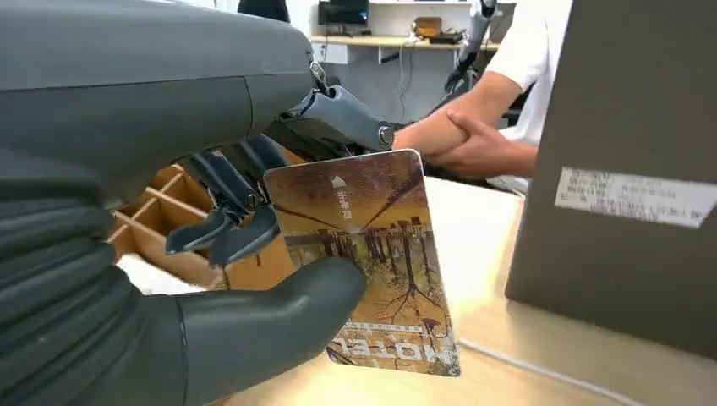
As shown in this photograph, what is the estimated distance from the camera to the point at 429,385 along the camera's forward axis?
0.250 meters

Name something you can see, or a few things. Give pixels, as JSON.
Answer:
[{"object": "card", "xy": [364, 253]}]

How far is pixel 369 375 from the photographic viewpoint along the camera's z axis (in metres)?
0.256

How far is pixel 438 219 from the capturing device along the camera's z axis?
42.9 cm
